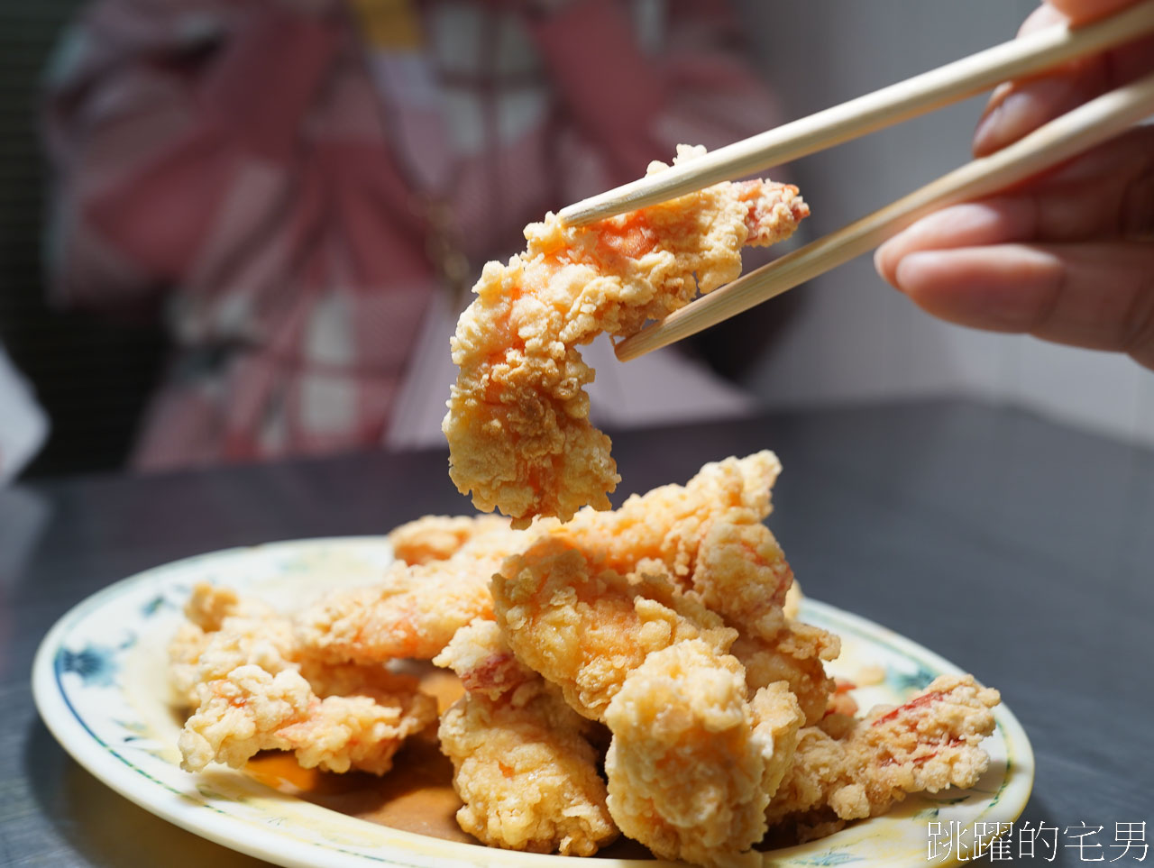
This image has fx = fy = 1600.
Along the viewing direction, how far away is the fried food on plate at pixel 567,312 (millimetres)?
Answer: Somewhere near 278 millimetres.
